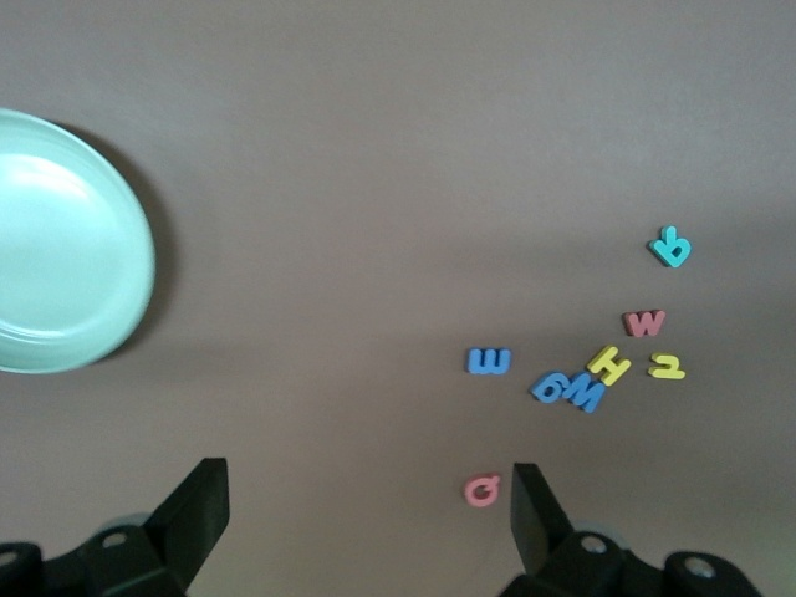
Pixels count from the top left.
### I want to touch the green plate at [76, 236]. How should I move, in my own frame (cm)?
left: 25.0, up: 9.6, forward: 22.6

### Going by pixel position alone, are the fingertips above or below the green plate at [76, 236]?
below

